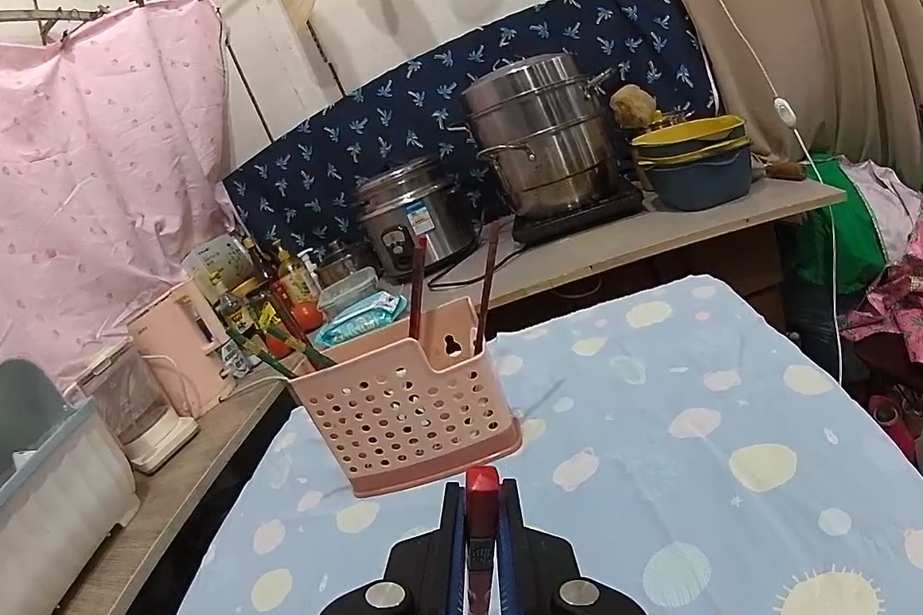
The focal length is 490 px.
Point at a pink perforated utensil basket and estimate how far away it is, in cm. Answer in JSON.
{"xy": [405, 414], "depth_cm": 45.2}
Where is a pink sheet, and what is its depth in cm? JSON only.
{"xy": [73, 227], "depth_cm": 77.0}
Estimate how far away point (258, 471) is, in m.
0.645
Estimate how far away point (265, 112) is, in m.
1.305
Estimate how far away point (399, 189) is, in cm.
105.5
